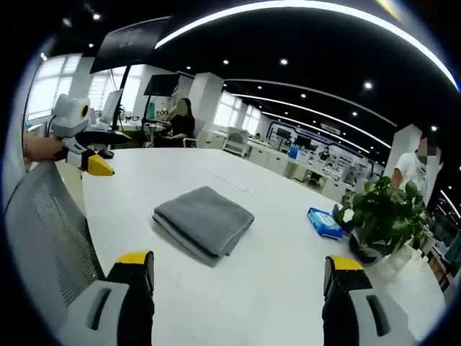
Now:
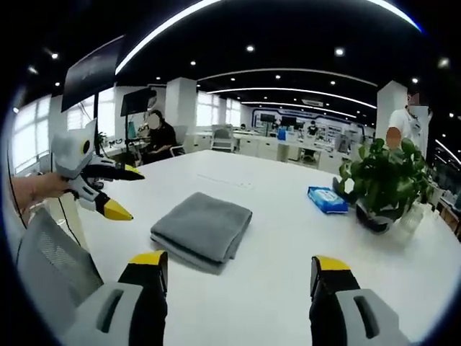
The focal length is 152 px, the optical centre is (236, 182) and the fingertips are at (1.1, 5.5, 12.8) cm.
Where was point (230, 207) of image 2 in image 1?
[235, 207]
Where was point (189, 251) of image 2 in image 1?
[189, 239]
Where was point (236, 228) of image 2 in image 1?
[237, 228]
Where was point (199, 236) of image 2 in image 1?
[201, 227]
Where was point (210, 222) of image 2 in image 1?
[213, 216]
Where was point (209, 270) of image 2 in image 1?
[205, 261]
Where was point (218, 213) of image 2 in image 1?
[222, 210]
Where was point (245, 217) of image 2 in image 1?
[248, 220]
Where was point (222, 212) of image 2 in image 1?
[226, 210]
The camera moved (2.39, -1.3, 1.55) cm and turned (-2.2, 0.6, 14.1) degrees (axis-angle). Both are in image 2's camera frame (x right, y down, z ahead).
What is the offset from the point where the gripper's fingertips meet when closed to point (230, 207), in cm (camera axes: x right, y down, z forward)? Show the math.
Same point in image 1: (235, 207)
Lens distortion: small
With the camera's turn undone = (235, 207) rotated by (2.2, -0.6, -14.1) degrees = (239, 201)
Shift in x = 239 - 230 = 9 px, too small to triangulate
Depth: about 39.4 cm
Right of the camera = (x - centre x) * depth / focal length = (230 - 236) * 39.4 / 152 = -1.6 cm
Down from the camera = (y - centre y) * depth / focal length = (207 - 182) * 39.4 / 152 = 6.5 cm
From the fingertips = (right, down, depth) - fingertips = (-1.6, 6.5, 39.4) - (1.1, 5.5, 12.8) = (-2.7, 1.0, 26.6) cm
Would the fingertips close on that exact spot? no
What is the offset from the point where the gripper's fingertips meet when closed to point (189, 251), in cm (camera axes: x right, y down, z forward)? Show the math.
Same point in image 1: (189, 239)
Lens distortion: too large to triangulate
Depth: about 26.5 cm
Right of the camera: about -9.2 cm
Down from the camera: about 13.5 cm
From the fingertips = (right, down, depth) - fingertips = (-9.2, 13.5, 26.5) - (1.1, 5.5, 12.8) = (-10.3, 8.0, 13.7) cm
Would the fingertips close on that exact spot? no
